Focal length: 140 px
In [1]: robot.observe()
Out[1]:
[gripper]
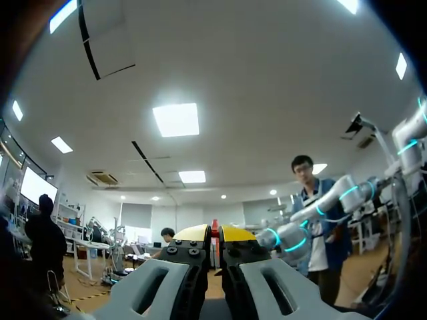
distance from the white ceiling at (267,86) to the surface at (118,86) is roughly 1.8 metres
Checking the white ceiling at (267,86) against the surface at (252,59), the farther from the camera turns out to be the white ceiling at (267,86).
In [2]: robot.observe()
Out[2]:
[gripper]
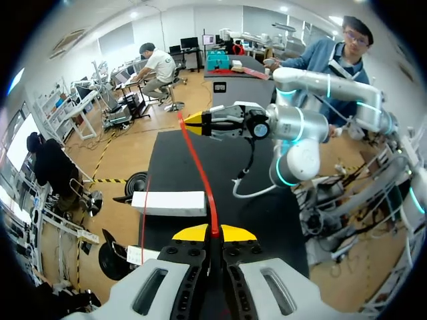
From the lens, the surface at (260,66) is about 1.7 metres away.
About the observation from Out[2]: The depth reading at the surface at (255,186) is 0.6 metres.
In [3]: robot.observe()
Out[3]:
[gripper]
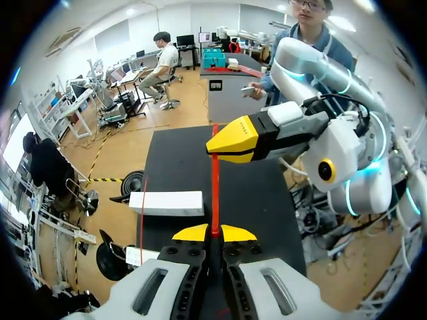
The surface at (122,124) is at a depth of 2.1 metres.
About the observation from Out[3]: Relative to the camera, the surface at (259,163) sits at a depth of 0.7 metres.
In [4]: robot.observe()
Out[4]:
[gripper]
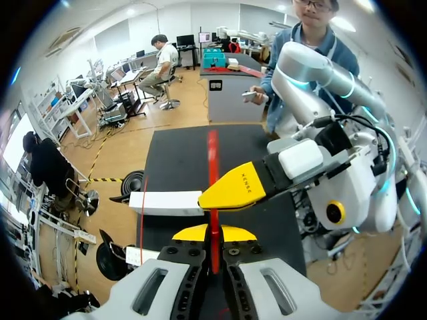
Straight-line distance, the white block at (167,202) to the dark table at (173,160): 0.3 metres.
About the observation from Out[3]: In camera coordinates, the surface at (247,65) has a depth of 1.6 metres.
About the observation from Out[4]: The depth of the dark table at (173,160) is 0.7 metres.
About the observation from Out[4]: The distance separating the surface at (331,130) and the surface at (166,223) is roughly 0.6 metres.
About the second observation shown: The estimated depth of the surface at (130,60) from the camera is 3.4 metres.
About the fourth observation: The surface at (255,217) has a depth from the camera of 0.5 metres.
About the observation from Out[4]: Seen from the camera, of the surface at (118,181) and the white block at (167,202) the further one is the surface at (118,181).
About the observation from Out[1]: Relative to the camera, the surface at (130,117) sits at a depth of 1.7 metres.
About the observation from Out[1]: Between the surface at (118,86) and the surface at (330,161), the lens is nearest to the surface at (118,86).
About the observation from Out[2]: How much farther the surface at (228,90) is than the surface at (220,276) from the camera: 1.2 metres.
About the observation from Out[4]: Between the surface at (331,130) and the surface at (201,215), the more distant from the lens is the surface at (201,215).
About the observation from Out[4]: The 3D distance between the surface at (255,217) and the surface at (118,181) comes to 1.7 metres.
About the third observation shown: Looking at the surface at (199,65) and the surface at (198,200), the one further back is the surface at (199,65).
